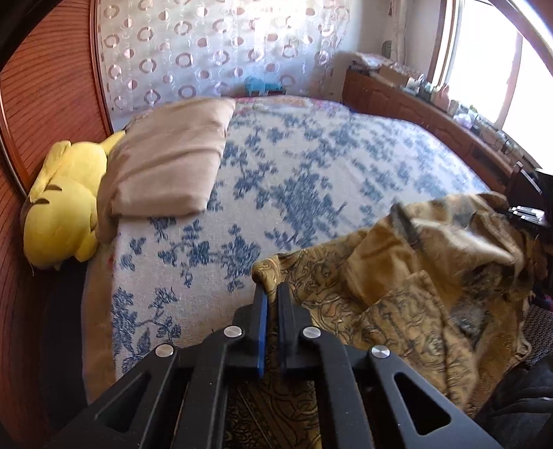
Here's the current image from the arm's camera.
can see the beige pillow ... Y
nearest pick (the point at (299, 321), the point at (140, 256)) ... the point at (299, 321)
